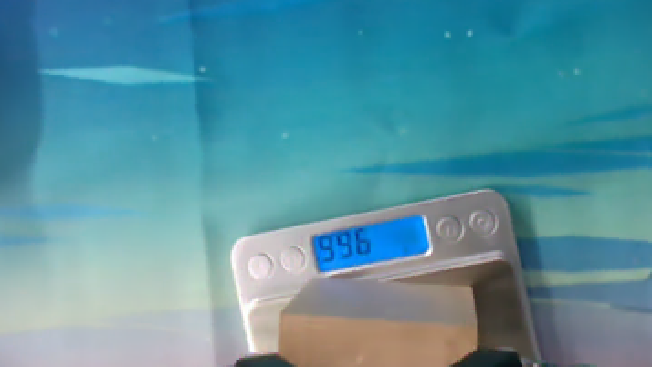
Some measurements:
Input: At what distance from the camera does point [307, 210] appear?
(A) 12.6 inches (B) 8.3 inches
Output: (A) 12.6 inches
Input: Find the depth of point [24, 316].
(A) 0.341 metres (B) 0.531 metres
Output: (A) 0.341 metres
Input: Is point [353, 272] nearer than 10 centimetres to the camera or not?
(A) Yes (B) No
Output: (B) No
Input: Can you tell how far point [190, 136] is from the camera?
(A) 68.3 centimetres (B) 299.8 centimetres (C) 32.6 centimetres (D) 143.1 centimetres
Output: (C) 32.6 centimetres
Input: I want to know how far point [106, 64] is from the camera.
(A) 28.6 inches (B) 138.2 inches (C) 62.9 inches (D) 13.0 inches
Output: (D) 13.0 inches
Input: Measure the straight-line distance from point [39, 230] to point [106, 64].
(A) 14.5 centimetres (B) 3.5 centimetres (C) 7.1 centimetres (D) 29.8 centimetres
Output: (C) 7.1 centimetres
